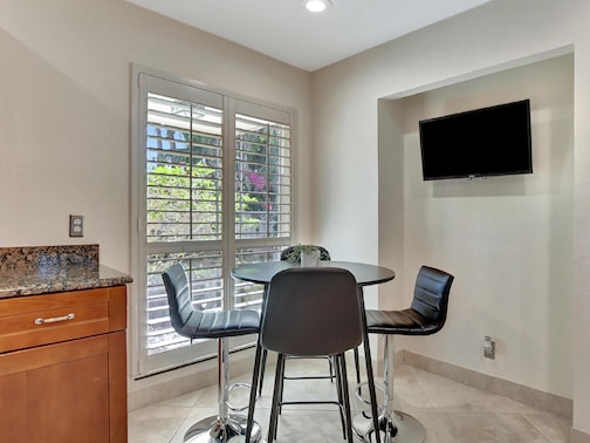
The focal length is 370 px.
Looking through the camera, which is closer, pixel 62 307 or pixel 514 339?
pixel 62 307

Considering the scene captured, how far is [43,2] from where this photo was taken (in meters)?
2.15

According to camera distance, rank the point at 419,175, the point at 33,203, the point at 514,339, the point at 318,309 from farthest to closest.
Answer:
the point at 419,175 → the point at 514,339 → the point at 33,203 → the point at 318,309

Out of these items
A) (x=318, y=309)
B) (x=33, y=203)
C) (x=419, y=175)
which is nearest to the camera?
(x=318, y=309)

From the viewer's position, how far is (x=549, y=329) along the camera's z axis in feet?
7.69

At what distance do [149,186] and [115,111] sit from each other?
1.63 feet

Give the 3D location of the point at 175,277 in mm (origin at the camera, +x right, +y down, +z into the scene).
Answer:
(-653, 306, 2044)

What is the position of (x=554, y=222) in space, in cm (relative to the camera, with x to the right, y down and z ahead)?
(169, 1, 234)

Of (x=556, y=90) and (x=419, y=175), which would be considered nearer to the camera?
(x=556, y=90)

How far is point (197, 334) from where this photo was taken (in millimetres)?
1912

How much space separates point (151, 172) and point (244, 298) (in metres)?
1.19

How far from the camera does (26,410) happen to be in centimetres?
154

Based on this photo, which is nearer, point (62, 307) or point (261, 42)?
point (62, 307)

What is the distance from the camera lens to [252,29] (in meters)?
2.74

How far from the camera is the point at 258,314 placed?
2209mm

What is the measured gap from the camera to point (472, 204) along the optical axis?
9.04ft

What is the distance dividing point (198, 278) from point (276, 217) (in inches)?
35.3

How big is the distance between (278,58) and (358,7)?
0.98 metres

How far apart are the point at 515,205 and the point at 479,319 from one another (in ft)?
2.87

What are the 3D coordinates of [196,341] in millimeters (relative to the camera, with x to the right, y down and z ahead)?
(-713, 872, 2692)

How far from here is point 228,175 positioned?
9.41ft

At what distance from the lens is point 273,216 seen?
3226mm

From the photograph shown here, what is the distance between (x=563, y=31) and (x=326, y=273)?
1908mm
